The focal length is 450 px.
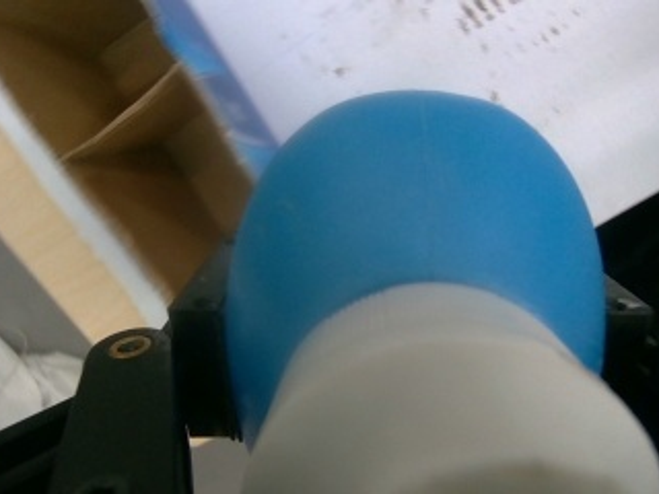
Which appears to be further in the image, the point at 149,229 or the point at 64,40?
the point at 64,40

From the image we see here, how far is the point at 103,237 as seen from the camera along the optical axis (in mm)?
462

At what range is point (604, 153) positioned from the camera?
1.367 feet

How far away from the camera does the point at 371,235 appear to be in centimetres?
7.9

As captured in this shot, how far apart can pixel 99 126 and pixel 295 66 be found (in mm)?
173

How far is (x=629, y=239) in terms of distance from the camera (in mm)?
559

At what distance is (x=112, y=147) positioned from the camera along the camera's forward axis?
313mm

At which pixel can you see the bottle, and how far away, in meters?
(417, 248), 0.077 meters

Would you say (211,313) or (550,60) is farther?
(550,60)

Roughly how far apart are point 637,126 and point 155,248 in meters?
0.437

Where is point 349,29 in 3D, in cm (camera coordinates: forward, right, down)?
(39.7, 1.8, -19.4)

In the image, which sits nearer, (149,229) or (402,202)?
(402,202)

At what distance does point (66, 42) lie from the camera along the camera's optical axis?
0.362 m

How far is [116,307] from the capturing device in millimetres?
495

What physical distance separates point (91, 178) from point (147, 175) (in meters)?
0.073

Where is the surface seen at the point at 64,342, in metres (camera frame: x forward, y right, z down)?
(1.235, -0.719, 0.261)

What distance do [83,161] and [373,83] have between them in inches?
9.81

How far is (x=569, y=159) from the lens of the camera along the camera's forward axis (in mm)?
419
